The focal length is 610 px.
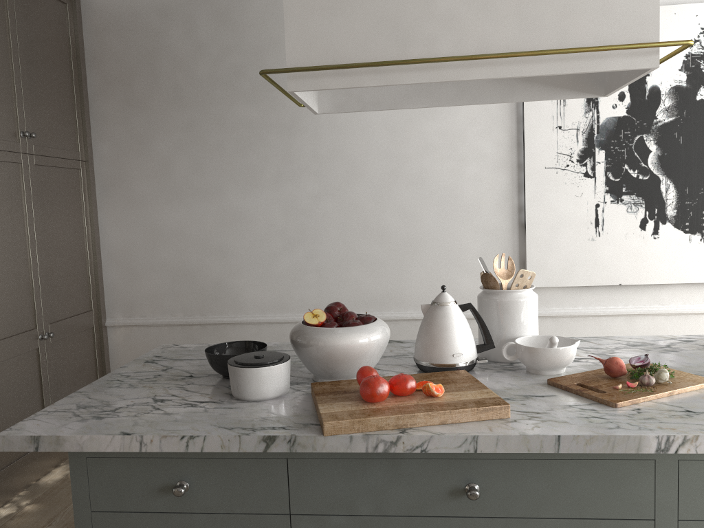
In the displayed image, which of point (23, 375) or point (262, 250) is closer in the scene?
point (23, 375)

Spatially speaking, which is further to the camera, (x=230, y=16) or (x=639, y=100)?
(x=230, y=16)

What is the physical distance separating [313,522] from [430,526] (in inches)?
10.2

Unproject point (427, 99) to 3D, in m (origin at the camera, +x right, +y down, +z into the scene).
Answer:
(0.24, -0.51, 1.89)

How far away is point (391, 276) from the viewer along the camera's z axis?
3.16 m

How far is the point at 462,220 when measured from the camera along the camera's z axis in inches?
122

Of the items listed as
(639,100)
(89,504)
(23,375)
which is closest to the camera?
(89,504)

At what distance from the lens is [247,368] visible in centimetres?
147

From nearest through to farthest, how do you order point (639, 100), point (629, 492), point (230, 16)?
point (629, 492)
point (639, 100)
point (230, 16)

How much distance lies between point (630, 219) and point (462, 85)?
5.01 feet

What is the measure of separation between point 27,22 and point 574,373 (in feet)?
9.13

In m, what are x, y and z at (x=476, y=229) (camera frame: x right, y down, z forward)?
(0.63, -0.18, 3.09)

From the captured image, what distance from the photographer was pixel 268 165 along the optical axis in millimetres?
3179

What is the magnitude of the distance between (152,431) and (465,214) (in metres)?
2.13

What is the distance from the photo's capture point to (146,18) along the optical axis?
3.17m

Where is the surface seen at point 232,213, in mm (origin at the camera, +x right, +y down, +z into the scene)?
(-631, -267, 3225)

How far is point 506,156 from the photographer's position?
3.04m

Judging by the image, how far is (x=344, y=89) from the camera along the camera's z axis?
6.29ft

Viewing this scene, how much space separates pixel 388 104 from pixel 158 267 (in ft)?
6.18

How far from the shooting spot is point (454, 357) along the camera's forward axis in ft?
5.29

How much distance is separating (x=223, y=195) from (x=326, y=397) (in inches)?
80.4

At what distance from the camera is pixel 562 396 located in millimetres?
1424

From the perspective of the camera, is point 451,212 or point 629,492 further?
point 451,212
